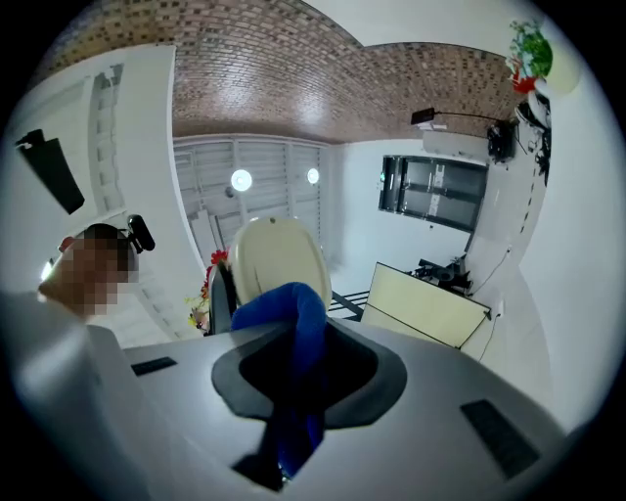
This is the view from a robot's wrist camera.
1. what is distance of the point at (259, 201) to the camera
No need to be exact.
approx. 4.9 m
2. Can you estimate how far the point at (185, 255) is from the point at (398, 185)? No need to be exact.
approx. 5.5 m
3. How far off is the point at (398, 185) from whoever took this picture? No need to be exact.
approx. 4.3 m
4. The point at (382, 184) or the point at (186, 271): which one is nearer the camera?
the point at (186, 271)
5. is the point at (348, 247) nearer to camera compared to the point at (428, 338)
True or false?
false
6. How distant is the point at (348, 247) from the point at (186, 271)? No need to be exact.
approx. 6.0 m
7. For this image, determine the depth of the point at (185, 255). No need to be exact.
approx. 1.1 m
